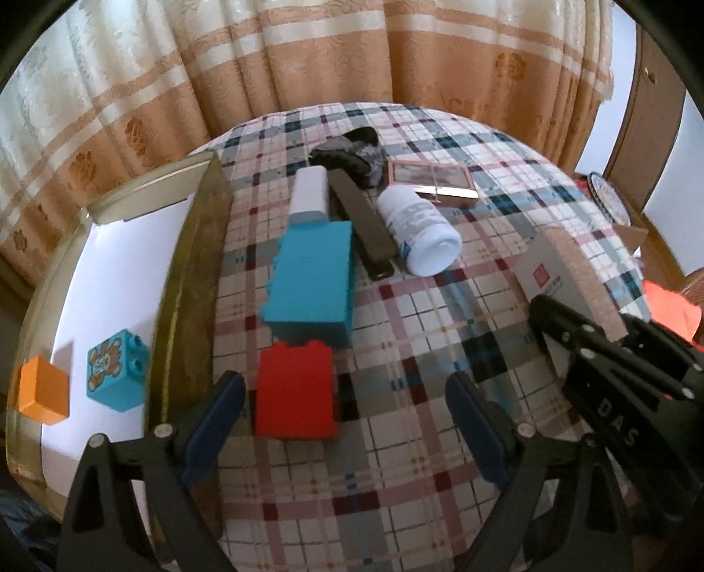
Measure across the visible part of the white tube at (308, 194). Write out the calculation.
Real span ~ 2.2 cm
Endpoints: (291, 194), (328, 194)
Apparent span = 328 - 291 = 37 px
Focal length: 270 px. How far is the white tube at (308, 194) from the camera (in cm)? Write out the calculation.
Depth = focal length * real span / apparent span = 270 * 2.2 / 37 = 16.1 cm
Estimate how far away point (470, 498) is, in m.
0.089
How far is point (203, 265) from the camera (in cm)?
14.8
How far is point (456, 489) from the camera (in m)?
0.093
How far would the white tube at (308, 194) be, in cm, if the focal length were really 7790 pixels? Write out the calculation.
Depth = focal length * real span / apparent span = 7790 * 2.2 / 37 = 463.2 cm
